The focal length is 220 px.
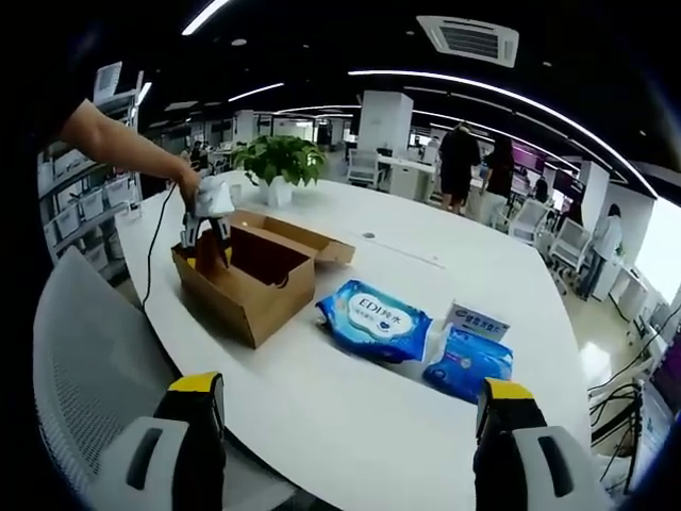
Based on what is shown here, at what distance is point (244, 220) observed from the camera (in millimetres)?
543

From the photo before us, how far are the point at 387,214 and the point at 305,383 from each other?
75.6 cm

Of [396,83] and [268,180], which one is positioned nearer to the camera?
[268,180]

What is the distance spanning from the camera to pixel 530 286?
54.5cm

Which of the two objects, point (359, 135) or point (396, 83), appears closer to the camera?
point (396, 83)

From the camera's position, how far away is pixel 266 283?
0.44 metres

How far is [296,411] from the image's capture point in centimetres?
24.1

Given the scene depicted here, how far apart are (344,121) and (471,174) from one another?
13.855ft

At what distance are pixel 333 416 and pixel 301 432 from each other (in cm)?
4.6

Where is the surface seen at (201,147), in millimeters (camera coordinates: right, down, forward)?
(-4079, -3479, 4451)

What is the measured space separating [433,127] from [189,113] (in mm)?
6810

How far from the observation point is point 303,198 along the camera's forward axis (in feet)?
3.20

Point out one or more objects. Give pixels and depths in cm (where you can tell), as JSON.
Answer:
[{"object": "green plant", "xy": [281, 162], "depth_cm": 73.7}, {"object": "grey mesh chair", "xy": [90, 367]}, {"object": "little white box", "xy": [477, 320], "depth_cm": 34.0}, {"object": "smaller blue pack", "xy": [471, 364], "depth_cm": 26.1}, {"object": "round white table", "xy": [351, 410], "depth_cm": 25.2}, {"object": "shoe box", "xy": [247, 290], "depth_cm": 41.8}]

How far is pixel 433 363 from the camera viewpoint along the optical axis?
0.28 meters

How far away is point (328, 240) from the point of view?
0.54 meters

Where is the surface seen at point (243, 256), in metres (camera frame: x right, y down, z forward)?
(-0.246, -0.041, 0.476)

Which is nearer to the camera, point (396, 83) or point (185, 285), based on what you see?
point (185, 285)

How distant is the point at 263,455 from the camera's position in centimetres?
18.4
